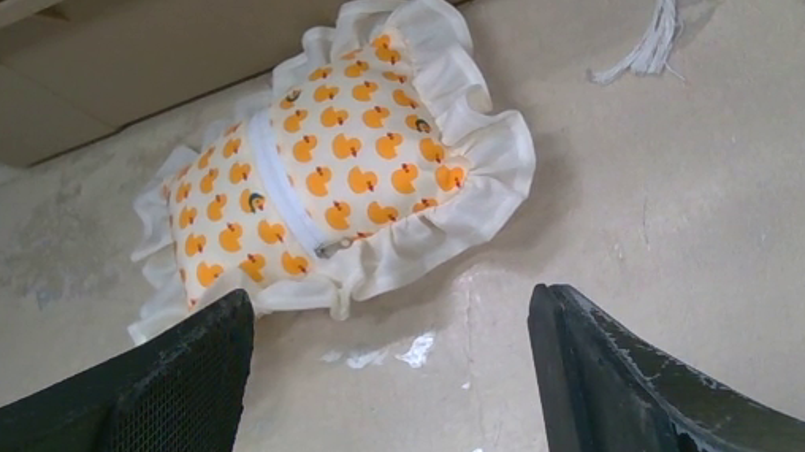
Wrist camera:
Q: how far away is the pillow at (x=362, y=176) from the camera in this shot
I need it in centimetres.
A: 37.3
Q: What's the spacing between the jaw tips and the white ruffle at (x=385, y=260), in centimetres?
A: 21.6
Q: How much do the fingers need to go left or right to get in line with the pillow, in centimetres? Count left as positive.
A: 3.4
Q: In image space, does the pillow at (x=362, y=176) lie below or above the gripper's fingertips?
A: above
